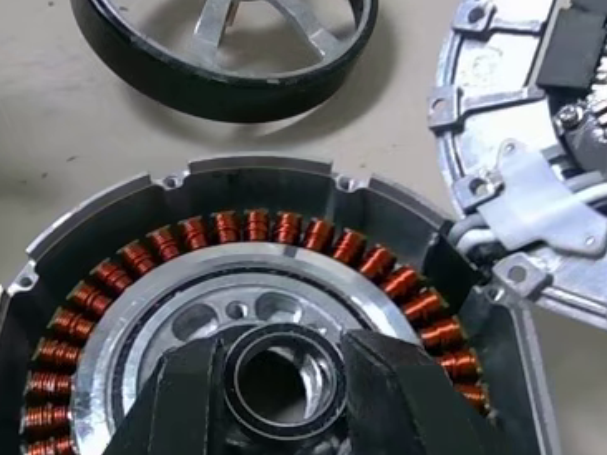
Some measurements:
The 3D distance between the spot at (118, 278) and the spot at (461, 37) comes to 0.078 meters.
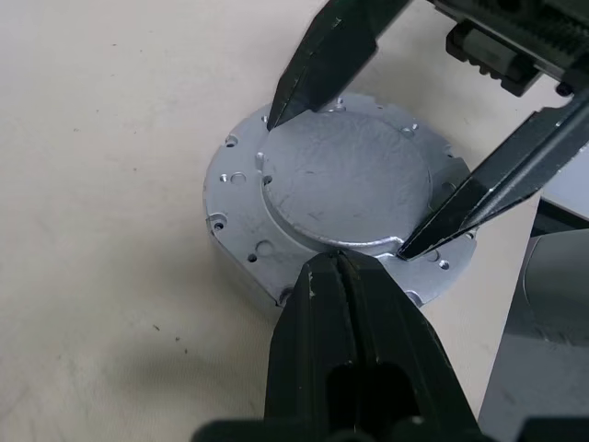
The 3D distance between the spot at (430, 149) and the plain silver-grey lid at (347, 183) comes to 0.037 meters.
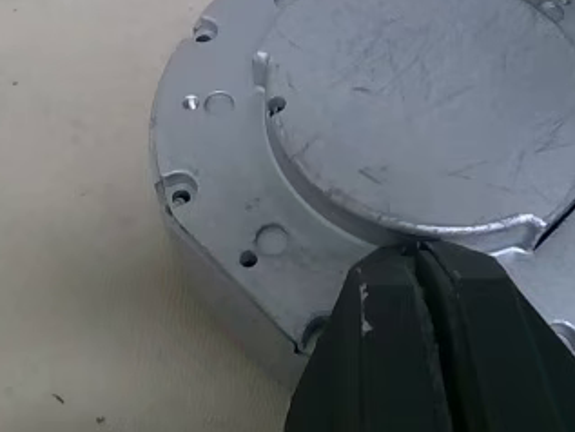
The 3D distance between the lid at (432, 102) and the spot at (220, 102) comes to 0.035 meters.
